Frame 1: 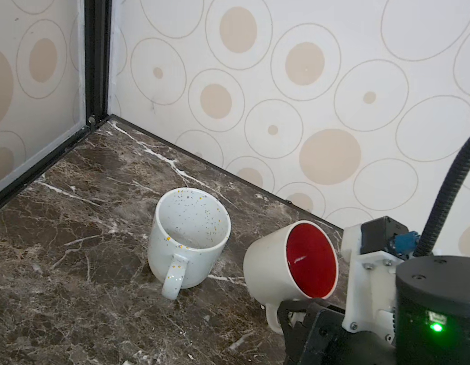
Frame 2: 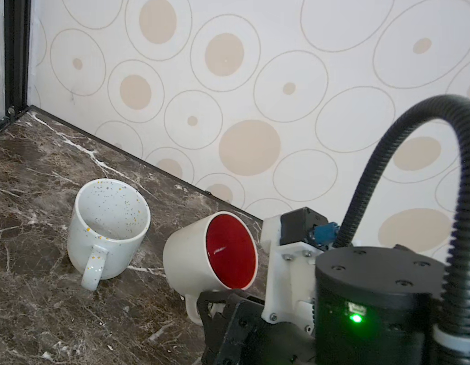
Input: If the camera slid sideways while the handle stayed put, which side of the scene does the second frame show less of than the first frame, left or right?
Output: left
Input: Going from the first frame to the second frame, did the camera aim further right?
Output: yes
